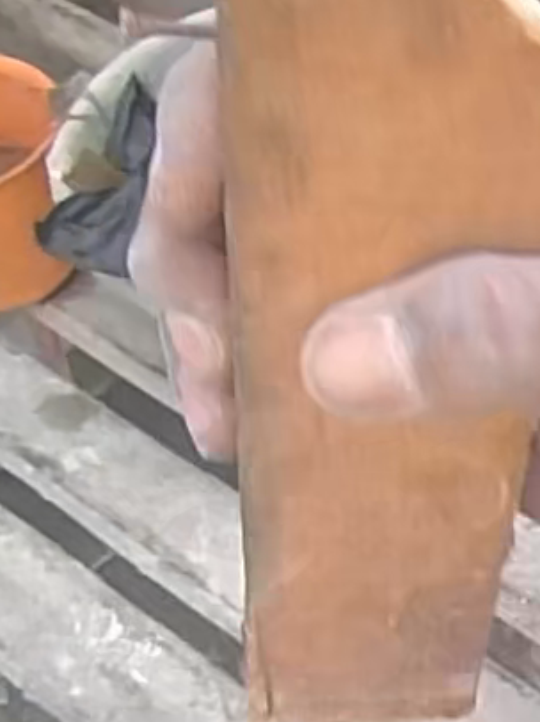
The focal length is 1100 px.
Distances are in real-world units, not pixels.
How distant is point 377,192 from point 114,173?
50.4 centimetres

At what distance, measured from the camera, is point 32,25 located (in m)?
1.012

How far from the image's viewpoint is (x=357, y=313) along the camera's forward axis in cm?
17.4

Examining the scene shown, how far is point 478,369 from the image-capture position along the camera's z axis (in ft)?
0.517

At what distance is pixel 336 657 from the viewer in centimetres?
24.9

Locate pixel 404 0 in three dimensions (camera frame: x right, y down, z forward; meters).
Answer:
(0.018, -0.046, 0.147)

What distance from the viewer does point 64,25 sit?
0.993 metres

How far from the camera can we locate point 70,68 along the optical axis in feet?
3.310

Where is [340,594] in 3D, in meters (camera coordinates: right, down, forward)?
(0.015, 0.050, 0.232)

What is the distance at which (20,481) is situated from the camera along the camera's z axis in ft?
2.356

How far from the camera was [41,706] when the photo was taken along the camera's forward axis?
62.3 centimetres

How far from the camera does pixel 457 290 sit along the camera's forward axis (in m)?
0.163

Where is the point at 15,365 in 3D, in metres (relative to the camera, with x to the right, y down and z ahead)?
(-0.169, 0.005, 0.772)
